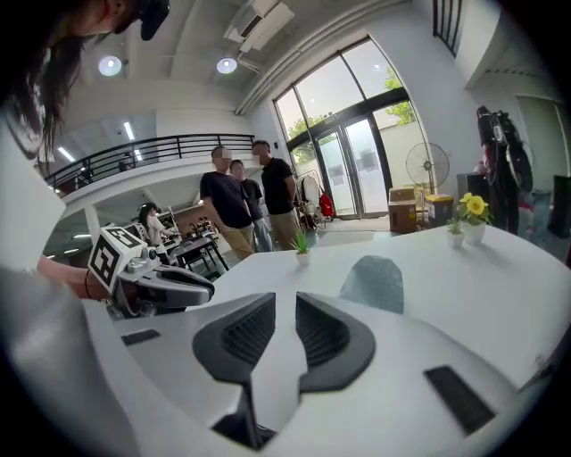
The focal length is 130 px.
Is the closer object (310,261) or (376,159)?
(310,261)

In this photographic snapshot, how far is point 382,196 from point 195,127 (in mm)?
5534

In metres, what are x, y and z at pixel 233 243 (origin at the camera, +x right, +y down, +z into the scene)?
(-0.471, 0.156, 1.166)

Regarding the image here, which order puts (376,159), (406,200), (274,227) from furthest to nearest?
(376,159) → (406,200) → (274,227)

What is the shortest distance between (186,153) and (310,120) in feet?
11.846

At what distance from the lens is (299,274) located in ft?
1.434

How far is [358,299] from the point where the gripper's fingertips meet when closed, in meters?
0.224

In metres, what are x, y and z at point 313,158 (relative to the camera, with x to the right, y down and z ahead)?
(0.819, -1.956, 3.598)

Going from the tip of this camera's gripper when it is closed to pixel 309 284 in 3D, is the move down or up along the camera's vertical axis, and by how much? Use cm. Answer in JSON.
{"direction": "down", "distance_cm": 11.9}

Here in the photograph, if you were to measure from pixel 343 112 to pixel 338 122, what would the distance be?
272 mm

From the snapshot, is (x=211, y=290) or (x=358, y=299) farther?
(x=358, y=299)

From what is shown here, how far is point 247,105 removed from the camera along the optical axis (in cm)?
370.2

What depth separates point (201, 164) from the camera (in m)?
3.230

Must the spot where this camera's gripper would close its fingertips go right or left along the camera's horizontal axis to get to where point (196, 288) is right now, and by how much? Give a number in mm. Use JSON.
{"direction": "left", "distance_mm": 115}

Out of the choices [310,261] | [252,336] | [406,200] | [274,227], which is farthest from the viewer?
[406,200]

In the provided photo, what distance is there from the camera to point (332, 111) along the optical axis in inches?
104.38

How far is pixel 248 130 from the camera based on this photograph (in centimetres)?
433.2

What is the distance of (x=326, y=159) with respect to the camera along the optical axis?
3.379 m

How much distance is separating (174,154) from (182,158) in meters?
0.287

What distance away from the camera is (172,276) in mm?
177

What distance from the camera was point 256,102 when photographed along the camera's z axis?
3691mm

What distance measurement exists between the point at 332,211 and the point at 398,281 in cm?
336.9

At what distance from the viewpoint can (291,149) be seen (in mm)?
3940

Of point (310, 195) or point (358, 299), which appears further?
point (310, 195)

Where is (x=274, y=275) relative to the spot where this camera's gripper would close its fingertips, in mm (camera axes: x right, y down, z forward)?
(-33, 128, 367)

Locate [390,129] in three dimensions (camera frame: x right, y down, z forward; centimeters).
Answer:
(219.0, -200.7, 200.7)

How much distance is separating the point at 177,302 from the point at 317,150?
4044 millimetres
